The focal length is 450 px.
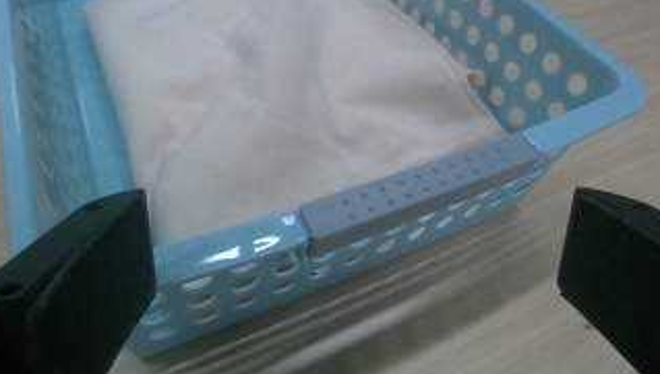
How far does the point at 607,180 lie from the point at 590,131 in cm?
12.6

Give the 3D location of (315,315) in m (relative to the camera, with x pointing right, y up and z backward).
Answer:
(-0.006, -0.054, -0.189)

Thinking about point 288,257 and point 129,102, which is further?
point 129,102

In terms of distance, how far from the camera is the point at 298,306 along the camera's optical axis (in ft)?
0.626

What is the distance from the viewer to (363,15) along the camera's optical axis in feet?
0.894

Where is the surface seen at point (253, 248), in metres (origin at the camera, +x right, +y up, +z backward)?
(-0.019, -0.015, -0.110)

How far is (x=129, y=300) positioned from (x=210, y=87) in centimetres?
16.1

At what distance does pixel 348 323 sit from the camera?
0.189 metres

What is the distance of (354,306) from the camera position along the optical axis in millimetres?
194

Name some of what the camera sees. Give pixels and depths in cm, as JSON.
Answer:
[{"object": "small grey perforated strip", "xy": [421, 187], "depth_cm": 12.8}, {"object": "folded cream cloth", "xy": [286, 98], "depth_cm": 20.7}]

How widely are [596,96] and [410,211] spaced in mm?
109

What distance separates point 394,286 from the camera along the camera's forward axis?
202 millimetres

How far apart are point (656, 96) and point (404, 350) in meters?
0.265

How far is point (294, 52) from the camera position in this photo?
0.229m

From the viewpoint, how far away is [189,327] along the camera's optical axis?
0.528 ft

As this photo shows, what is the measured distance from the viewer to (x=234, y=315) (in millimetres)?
171

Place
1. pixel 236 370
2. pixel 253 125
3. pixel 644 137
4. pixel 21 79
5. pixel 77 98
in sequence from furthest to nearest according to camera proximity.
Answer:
pixel 644 137, pixel 77 98, pixel 253 125, pixel 236 370, pixel 21 79

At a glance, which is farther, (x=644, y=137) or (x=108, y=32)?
(x=644, y=137)
